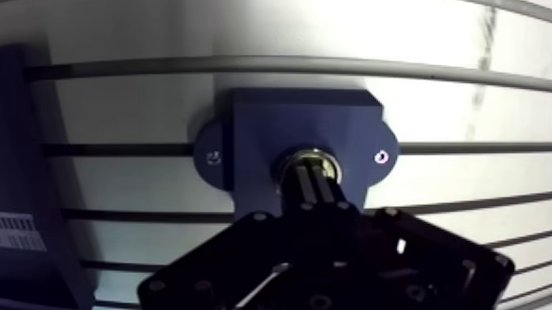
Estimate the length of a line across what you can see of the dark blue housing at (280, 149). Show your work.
Actual size ~ 11.6 cm
Edges: (194, 157), (396, 139)
Size in pixels = sqrt((396 - 194)**2 + (157 - 139)**2) = 203 px
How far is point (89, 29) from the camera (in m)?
0.172
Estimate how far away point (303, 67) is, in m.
0.190
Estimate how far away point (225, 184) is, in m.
0.205
